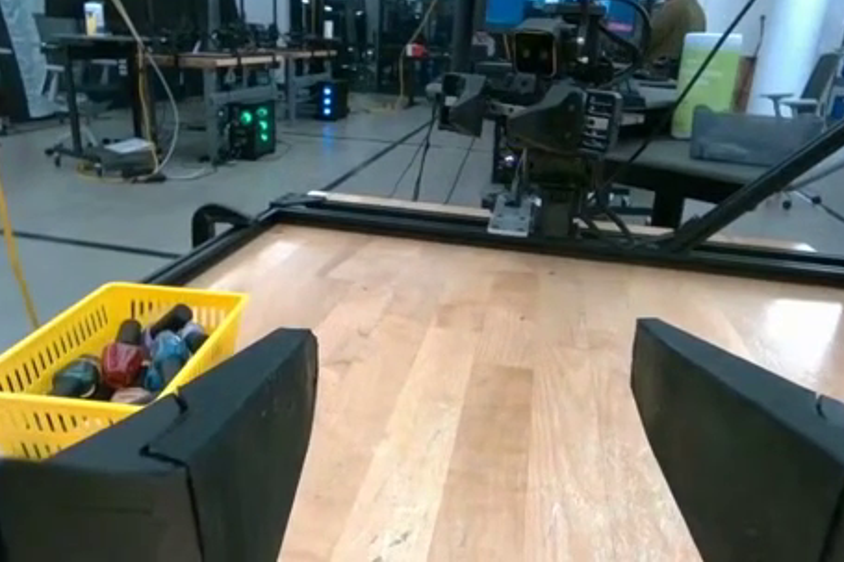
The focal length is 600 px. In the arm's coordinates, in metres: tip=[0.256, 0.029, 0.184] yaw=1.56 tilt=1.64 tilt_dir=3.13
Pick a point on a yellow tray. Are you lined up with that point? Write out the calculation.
Yellow tray: at (34, 421)
Spot straight below the gripper: below the image
Offset right in the image ~ -0.211 m
Offset up in the image ~ 0.181 m
Image right, in the arm's axes = (cos(yaw), sin(yaw)) = (cos(1.56), sin(1.56)) = (0.011, 1.000)
Image up, in the arm's axes = (-sin(yaw), cos(yaw)) = (-1.000, 0.011)
Move = offset right * image right + offset up * image up = -0.211 * (0.011, 1.000) + 0.181 * (-1.000, 0.011) = (-0.183, -0.209) m
Target = tip + move = (0.256, 0.029) + (-0.183, -0.209) = (0.073, -0.180) m
Length of the move = sqrt((-0.183)**2 + (-0.209)**2) = 0.278 m
Lined up (within 0.02 m)? 0.278 >= 0.02, so no
